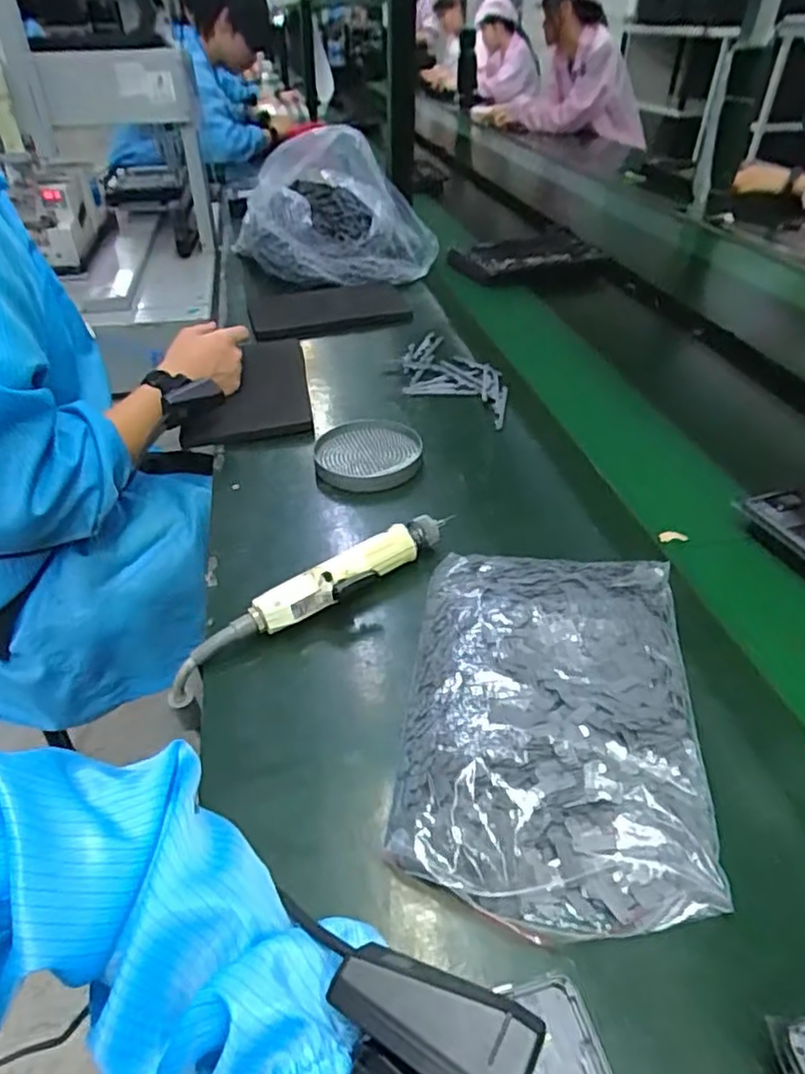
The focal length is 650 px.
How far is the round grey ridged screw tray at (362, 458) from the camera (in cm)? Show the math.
Endpoints: (313, 457), (423, 457)
Real span ~ 11.8 cm
Span in pixels = 423 - 313 = 110 px
Distance from the camera = focal length * real span / span in pixels = 650 * 11.8 / 110 = 69.7 cm
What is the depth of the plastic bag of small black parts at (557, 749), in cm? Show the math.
Endpoints: (553, 560), (553, 945)
Real span ~ 25.5 cm
Span in pixels = 945 - 560 = 385 px
Distance from the camera = focal length * real span / span in pixels = 650 * 25.5 / 385 = 43.1 cm
